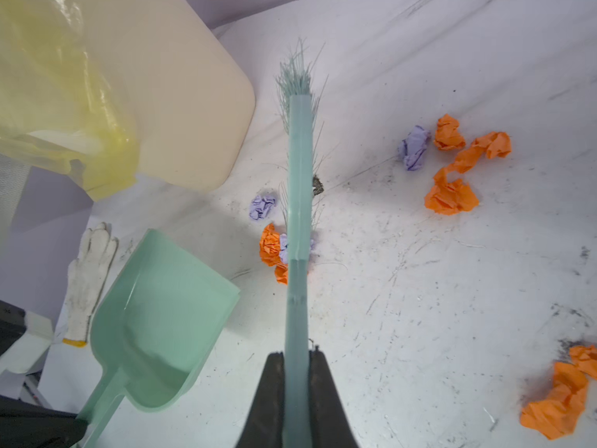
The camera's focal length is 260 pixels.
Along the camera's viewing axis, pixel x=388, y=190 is 0.278 m out.
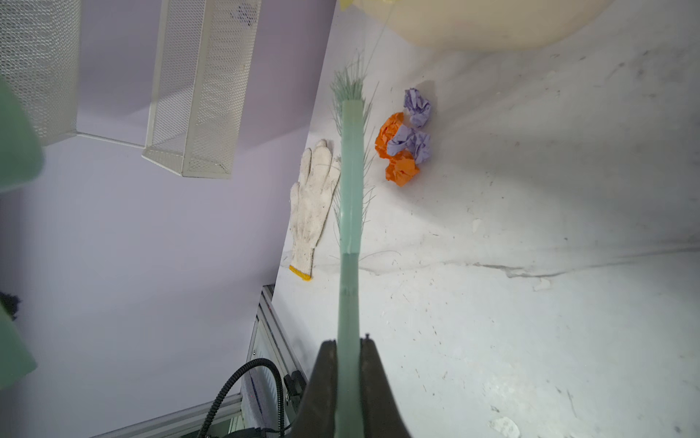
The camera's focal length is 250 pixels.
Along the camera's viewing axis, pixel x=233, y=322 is 0.563 m out.
